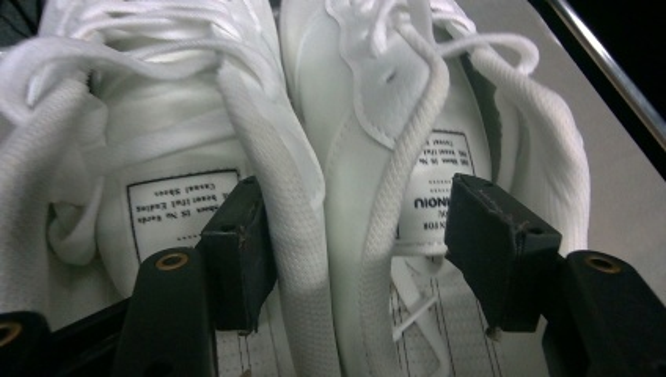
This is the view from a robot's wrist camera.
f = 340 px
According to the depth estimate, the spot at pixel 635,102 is 25 centimeters from the camera.
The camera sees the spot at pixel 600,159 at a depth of 23 centimeters.
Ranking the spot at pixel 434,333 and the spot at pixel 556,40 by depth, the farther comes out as the spot at pixel 556,40.
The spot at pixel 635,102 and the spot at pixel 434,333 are 25 centimeters apart.
